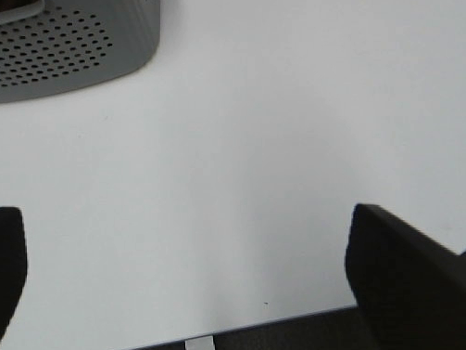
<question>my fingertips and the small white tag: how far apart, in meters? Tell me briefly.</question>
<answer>Something like 0.27 metres.</answer>
